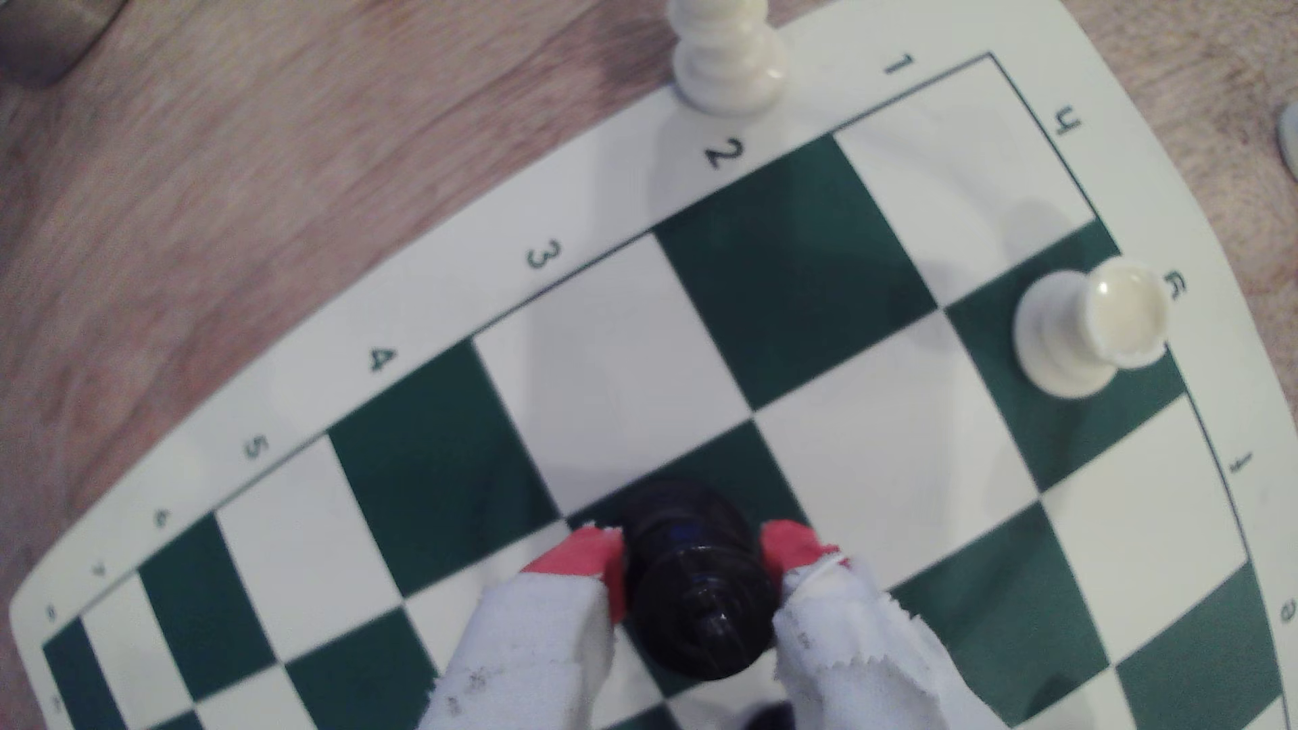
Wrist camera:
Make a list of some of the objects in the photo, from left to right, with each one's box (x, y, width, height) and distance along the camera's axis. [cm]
1. green and white chessboard: [11, 0, 1287, 730], 14.1 cm
2. white chess piece: [667, 0, 121, 116], 13.4 cm
3. white chess piece: [1013, 257, 158, 141], 11.3 cm

